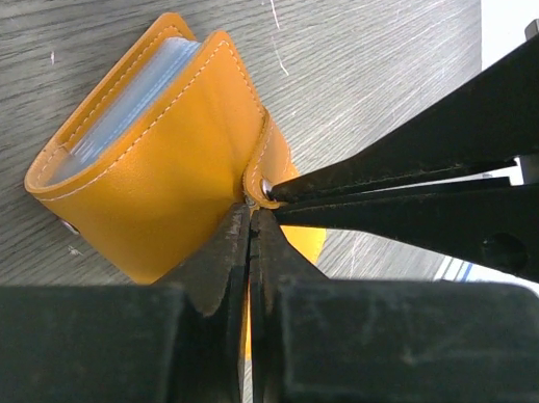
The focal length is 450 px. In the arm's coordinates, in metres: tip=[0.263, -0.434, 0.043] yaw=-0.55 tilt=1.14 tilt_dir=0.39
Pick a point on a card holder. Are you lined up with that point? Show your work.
Card holder: pixel (142, 177)
Going straight down, the gripper lands at: (246, 215)
Error right in the picture ≈ -0.043 m
Error up in the picture ≈ 0.016 m
Picture right, in the arm's axes = (cos(yaw), sin(yaw)) = (cos(-0.55), sin(-0.55)) = (0.853, -0.523)
Picture up, in the arm's axes = (-sin(yaw), cos(yaw)) = (0.523, 0.853)
Move = error right × picture right + error up × picture up = -0.043 × (0.853, -0.523) + 0.016 × (0.523, 0.853) = (-0.028, 0.036) m
Goal = tip + move = (0.263, -0.434) + (-0.028, 0.036) = (0.235, -0.398) m
Length of the move = √((-0.028)² + 0.036²) = 0.046 m
Lined up (within 0.02 m)? 0.046 ≥ 0.02, so no
